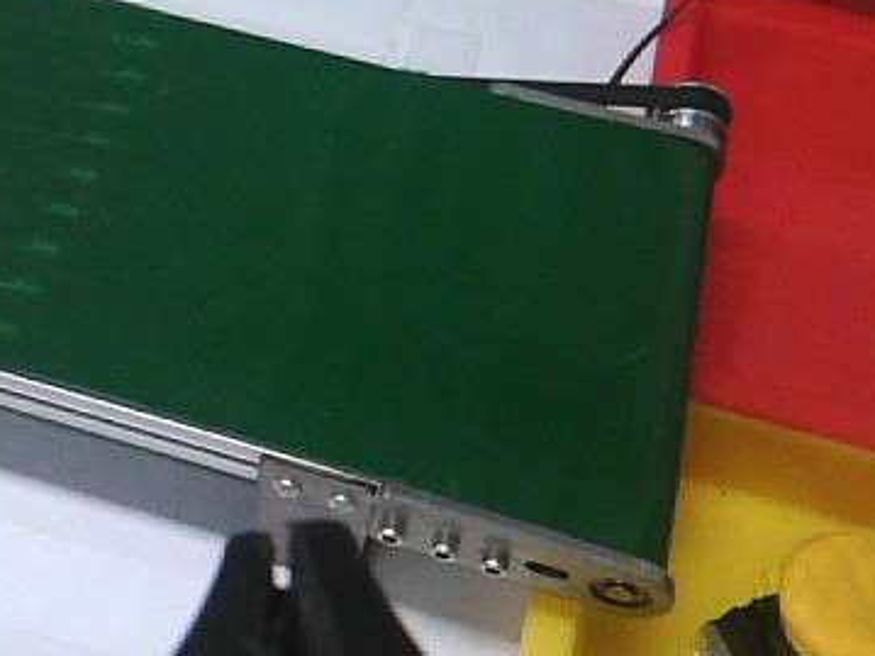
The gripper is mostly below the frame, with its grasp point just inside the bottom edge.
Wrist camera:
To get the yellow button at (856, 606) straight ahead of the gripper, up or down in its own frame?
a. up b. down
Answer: b
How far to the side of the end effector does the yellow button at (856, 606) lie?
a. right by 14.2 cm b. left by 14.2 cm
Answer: a
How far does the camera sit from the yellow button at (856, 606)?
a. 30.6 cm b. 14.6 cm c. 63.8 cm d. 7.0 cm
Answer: a
